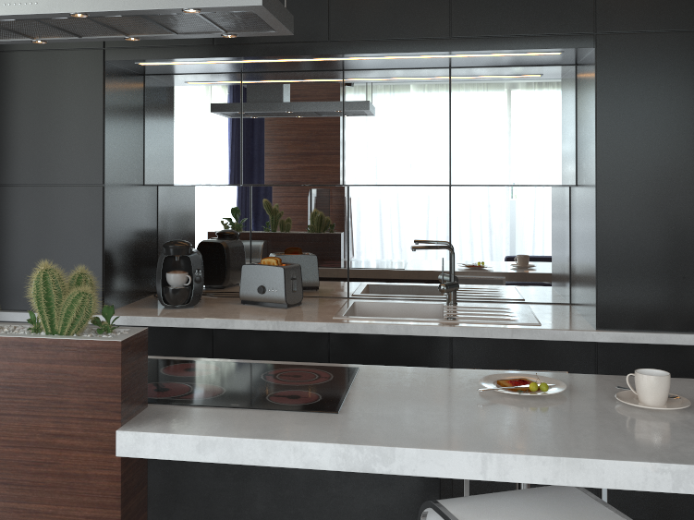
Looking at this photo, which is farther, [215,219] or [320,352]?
[215,219]

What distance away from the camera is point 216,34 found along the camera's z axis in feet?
8.09

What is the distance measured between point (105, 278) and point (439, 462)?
2154mm

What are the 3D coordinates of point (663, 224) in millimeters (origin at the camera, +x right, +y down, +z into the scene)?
(1218, -141, 3237)

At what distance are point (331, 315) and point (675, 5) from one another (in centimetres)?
186

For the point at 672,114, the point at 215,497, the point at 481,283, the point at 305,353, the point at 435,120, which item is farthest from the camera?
the point at 481,283

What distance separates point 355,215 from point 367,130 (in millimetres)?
460

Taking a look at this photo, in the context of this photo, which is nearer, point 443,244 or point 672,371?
point 672,371

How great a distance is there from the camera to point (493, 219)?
3.98 m

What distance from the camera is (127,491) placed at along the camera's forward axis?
202 centimetres

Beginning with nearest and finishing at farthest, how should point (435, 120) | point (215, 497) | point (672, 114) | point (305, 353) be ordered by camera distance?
point (215, 497)
point (672, 114)
point (305, 353)
point (435, 120)

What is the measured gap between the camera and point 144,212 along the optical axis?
399cm

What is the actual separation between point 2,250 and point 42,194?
0.32 meters

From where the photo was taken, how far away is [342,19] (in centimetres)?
330

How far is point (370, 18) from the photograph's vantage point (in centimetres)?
329

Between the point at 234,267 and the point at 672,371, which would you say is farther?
the point at 234,267

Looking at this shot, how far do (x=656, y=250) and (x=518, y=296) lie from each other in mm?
863

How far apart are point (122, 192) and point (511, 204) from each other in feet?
6.03

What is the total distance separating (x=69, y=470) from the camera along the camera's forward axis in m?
1.99

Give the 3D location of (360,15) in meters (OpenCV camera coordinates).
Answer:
(0.06, -1.01, 3.29)

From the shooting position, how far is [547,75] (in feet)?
12.1

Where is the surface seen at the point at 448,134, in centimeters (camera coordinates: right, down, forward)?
(47, -58, 377)

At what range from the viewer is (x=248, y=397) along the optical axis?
2.23 metres
